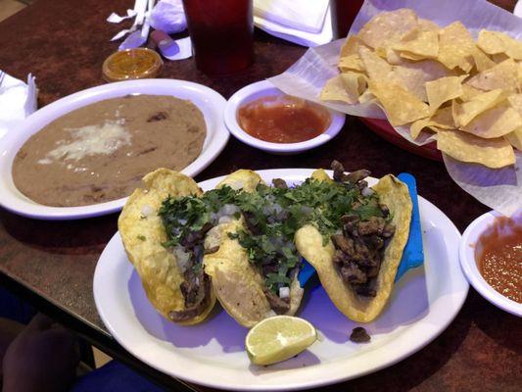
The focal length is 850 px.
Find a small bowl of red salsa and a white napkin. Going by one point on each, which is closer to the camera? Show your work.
Small bowl of red salsa: pixel (279, 120), depth ~ 84.4 cm
White napkin: pixel (296, 32), depth ~ 99.1 cm
Compare the depths: 84.4 < 99.1
Closer to the camera: small bowl of red salsa
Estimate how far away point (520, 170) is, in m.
0.743
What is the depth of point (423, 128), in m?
0.768
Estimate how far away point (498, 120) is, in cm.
75.1
